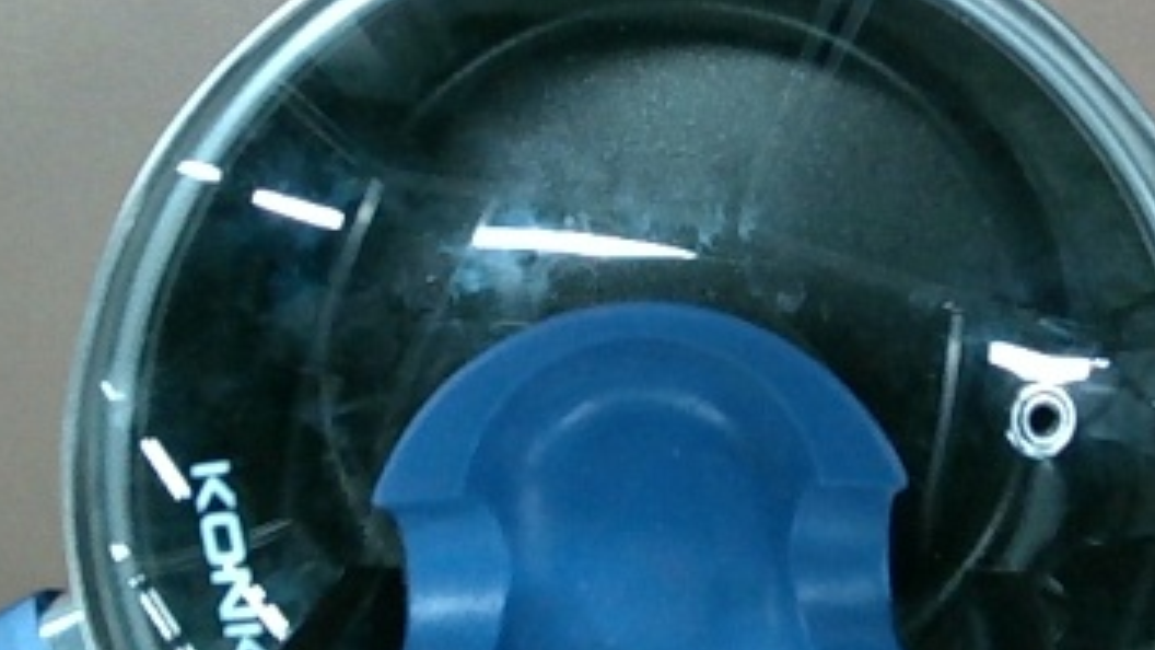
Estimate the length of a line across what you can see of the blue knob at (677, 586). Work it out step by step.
True size ~ 5.2 cm
Edge pixels: (410, 591), (892, 583)
Apparent size = sqrt((892 - 410)**2 + (591 - 583)**2) = 482 px
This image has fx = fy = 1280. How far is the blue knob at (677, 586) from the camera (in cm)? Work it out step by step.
Distance from the camera = focal length * true size / apparent size = 1280 * 5.2 / 482 = 13.8 cm
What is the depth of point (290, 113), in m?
0.185
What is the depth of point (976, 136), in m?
0.200
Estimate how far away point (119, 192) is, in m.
0.264
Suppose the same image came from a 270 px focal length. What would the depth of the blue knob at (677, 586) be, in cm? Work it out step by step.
Distance from the camera = focal length * true size / apparent size = 270 * 5.2 / 482 = 2.9 cm
